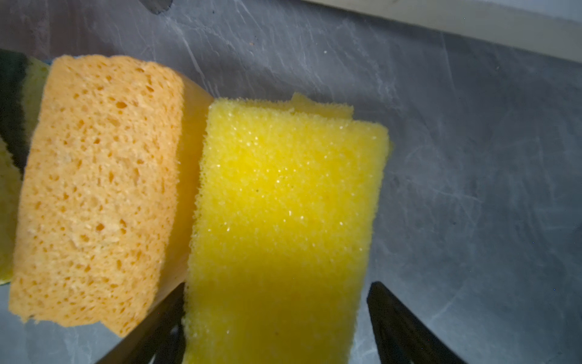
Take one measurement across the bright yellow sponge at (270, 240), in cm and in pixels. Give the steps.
Real size ≈ 6.8 cm
Opposite edges: (194, 229), (367, 256)
Apparent size = √((367 - 194)² + (256 - 229)²) = 175 px
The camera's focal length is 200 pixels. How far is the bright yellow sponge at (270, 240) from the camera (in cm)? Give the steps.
Depth = focal length × real size / apparent size = 200 × 6.8 / 175 = 7.8 cm
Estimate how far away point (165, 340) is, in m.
0.070
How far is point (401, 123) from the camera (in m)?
0.140
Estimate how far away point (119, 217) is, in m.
0.087
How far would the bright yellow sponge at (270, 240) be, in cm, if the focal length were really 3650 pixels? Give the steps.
Depth = focal length × real size / apparent size = 3650 × 6.8 / 175 = 141.8 cm
